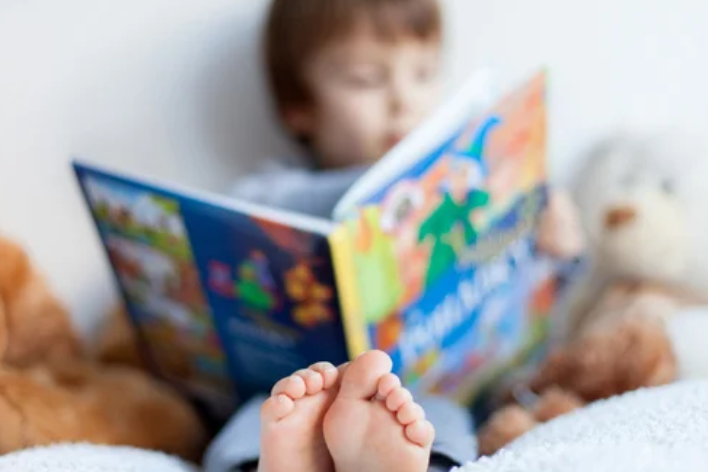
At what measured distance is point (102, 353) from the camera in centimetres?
97

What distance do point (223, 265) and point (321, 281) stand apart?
102 mm

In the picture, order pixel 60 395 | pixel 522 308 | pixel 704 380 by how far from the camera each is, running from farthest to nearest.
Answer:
pixel 522 308 > pixel 60 395 > pixel 704 380

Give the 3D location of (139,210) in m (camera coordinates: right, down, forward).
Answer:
(-0.18, -0.02, 0.78)

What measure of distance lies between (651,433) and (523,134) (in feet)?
1.23

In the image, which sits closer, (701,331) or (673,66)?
(701,331)

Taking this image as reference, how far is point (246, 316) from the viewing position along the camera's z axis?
2.64ft

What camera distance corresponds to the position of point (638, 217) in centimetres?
95

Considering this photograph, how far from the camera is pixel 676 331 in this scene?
2.97 feet

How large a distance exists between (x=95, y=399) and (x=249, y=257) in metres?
0.22

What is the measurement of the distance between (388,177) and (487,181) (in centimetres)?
12

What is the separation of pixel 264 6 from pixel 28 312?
1.35ft

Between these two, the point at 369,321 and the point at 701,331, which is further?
the point at 701,331

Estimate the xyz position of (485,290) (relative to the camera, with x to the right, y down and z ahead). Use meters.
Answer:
(0.13, 0.05, 0.88)

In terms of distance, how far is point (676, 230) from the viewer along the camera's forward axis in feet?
3.13

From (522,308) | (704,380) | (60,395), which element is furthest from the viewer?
(522,308)

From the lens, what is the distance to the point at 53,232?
0.97 meters

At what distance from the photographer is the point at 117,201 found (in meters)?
0.80

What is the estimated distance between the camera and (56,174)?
0.95 meters

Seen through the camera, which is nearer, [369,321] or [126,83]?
[369,321]

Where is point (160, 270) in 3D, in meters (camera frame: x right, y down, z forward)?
(-0.18, 0.03, 0.83)

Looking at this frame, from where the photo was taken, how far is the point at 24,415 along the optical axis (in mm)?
755

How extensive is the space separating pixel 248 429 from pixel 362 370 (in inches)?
8.9
